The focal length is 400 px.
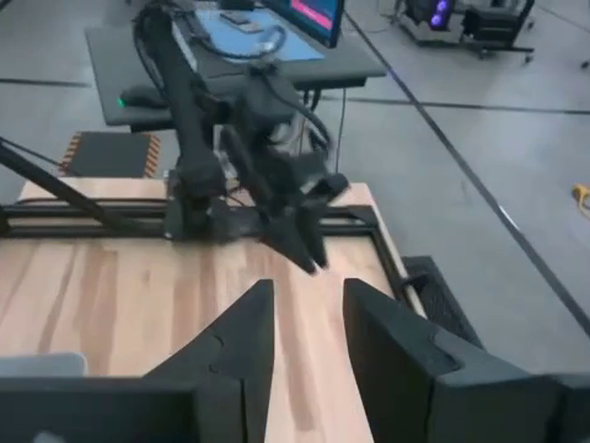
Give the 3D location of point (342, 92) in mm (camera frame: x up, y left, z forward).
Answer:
(1077, -393, 3381)

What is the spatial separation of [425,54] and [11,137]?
4.00 metres

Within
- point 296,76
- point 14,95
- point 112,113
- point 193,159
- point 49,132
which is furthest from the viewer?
point 14,95

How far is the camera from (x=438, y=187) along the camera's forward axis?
2.61m

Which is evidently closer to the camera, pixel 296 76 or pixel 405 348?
pixel 405 348

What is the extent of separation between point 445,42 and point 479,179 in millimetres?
2602

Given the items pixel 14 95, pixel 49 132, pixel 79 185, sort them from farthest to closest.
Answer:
pixel 14 95
pixel 49 132
pixel 79 185

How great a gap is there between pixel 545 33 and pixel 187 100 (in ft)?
20.04

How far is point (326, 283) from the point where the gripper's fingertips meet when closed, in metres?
0.66

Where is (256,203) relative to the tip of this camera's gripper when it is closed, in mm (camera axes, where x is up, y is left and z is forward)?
(40, 51, 365)

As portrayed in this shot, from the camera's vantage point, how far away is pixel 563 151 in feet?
10.64

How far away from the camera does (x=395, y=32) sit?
15.878 ft

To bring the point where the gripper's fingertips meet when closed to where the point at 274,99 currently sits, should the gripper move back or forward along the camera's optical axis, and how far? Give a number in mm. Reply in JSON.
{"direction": "forward", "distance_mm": 314}

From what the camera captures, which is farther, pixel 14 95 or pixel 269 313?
pixel 14 95

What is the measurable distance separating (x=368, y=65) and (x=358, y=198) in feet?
1.59

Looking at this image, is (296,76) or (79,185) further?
(296,76)

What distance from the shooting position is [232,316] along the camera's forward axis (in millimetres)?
80

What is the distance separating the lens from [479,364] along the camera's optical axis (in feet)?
0.21

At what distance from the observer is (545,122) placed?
141.52 inches

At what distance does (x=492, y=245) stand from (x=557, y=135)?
1783 millimetres

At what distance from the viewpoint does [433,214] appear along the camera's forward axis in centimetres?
240.0

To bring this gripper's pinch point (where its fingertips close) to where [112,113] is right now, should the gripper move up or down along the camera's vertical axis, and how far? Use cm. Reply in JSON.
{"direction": "up", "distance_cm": 27.7}

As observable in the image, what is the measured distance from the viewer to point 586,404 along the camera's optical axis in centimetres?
3.8

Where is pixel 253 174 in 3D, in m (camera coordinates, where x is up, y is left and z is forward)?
(0.056, 0.049, 0.471)

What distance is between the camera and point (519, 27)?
456.8 cm

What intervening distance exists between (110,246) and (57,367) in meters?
0.28

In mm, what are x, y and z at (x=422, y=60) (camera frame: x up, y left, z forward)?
(1690, -1335, 4281)
